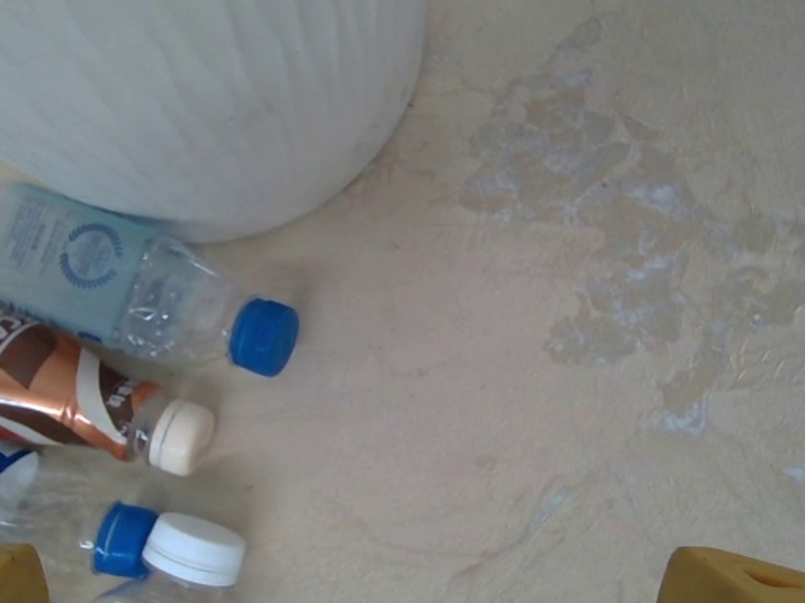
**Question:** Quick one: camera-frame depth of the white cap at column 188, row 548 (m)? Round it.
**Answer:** The depth is 0.24 metres.

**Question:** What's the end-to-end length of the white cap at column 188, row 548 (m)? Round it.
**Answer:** Estimated 0.04 metres.

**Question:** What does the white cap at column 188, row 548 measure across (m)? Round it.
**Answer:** 0.03 metres

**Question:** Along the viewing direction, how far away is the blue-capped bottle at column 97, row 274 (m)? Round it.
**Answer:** That's 0.26 metres.

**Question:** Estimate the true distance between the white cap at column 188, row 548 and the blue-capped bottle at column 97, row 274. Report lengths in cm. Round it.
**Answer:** Just about 12 centimetres.

